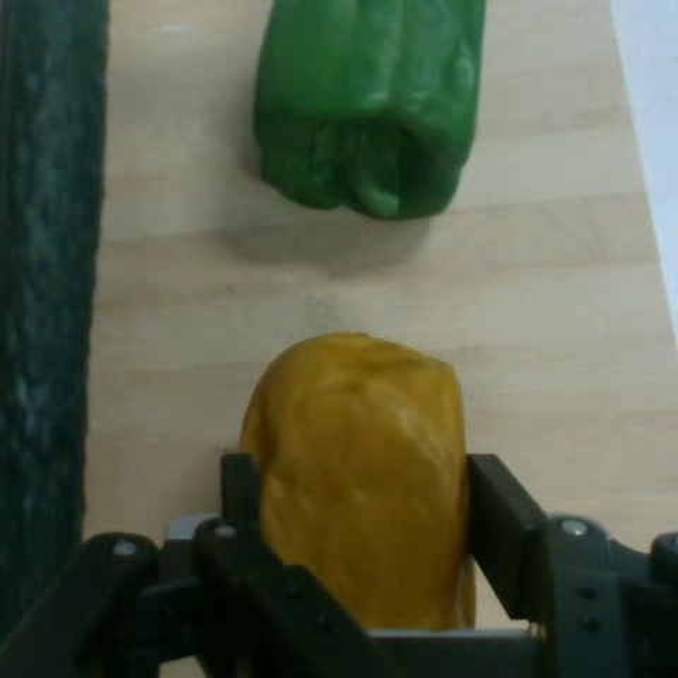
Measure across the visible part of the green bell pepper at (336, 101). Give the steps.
Physical span: about 6.1 cm
Edges: (256, 94), (477, 114)
Span in pixels = sqrt((477 - 256)^2 + (114 - 94)^2) = 222 px
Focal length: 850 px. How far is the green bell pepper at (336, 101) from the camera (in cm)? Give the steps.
Depth = focal length * physical span / span in pixels = 850 * 6.1 / 222 = 23.4 cm
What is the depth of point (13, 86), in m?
0.27
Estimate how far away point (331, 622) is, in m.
0.10
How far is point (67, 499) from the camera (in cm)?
25.0
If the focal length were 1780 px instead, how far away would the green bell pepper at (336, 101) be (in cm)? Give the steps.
Depth = focal length * physical span / span in pixels = 1780 * 6.1 / 222 = 48.9 cm
